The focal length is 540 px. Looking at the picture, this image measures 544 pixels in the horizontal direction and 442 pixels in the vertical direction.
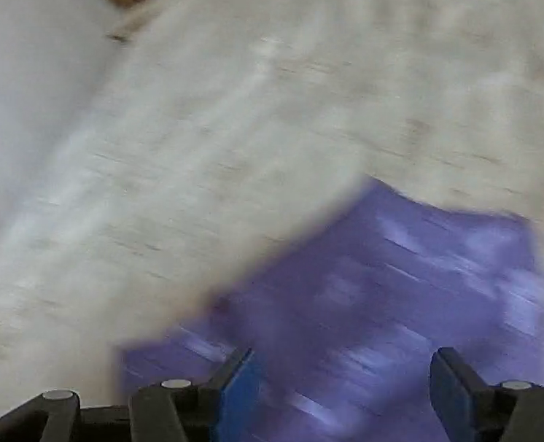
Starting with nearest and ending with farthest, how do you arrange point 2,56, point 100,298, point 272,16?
point 100,298, point 272,16, point 2,56

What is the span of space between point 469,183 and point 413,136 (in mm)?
81

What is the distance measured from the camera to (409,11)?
1.785 feet

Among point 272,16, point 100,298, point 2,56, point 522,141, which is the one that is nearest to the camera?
point 522,141

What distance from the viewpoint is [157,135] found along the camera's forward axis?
726mm

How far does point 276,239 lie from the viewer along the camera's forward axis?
0.437m

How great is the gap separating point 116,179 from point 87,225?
3.14 inches

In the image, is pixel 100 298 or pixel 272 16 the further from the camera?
pixel 272 16

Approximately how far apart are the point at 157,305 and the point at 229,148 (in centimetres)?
19.5

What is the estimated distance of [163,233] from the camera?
1.813ft

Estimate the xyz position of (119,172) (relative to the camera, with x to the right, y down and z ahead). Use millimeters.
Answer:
(-209, -67, 721)

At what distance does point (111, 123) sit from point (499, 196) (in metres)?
0.705

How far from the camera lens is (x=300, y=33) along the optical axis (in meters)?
0.661

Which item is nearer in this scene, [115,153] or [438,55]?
[438,55]

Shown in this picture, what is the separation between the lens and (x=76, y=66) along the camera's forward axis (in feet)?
5.706

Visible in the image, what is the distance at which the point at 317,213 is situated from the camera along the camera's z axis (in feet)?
1.393

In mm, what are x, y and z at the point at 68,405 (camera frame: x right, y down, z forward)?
(-38, 33, 90)

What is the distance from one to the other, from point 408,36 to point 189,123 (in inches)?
11.81

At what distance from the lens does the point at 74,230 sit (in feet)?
2.230

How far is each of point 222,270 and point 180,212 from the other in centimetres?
12.9

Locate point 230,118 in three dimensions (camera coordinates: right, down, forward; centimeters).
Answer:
(-5.0, -11.9, 62.7)

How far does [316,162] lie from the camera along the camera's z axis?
472 millimetres
